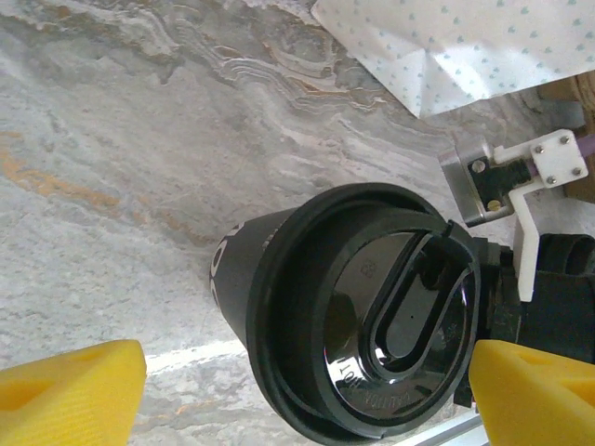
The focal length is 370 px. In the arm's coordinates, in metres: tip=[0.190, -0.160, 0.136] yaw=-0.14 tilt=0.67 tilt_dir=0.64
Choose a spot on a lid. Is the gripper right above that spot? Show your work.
Lid: pixel (390, 325)
Where the gripper would land: (280, 343)
Gap right in the image ≈ 0.041 m
Gap up in the image ≈ 0.000 m
Image right, in the arm's axes = (cos(yaw), sin(yaw)) = (cos(-0.14), sin(-0.14)) = (0.990, -0.140)
Image up, in the arm's axes = (-sin(yaw), cos(yaw)) = (0.140, 0.990)
Move = gap right · image right + gap up · image up = 0.041 · (0.990, -0.140) + 0.000 · (0.140, 0.990) = (0.041, -0.006) m
New position = tip + move = (0.190, -0.160) + (0.041, -0.006) = (0.231, -0.166) m
Length of the move = √(0.041² + (-0.006)²) = 0.041 m
Lined up (within 0.02 m)? 0.041 ≥ 0.02, so no
